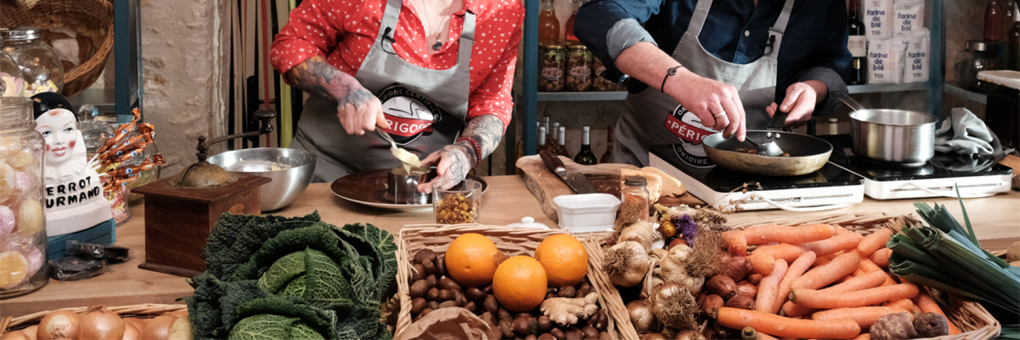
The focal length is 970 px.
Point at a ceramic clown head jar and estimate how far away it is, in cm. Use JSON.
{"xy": [67, 169], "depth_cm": 149.9}
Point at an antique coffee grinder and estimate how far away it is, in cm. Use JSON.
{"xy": [197, 207], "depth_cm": 148.5}
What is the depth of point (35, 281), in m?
1.441
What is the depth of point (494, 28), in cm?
225.3
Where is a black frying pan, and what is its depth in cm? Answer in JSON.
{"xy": [769, 166], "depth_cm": 187.7}
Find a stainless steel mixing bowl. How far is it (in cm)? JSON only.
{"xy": [280, 178], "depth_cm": 175.4}
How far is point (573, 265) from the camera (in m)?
1.391
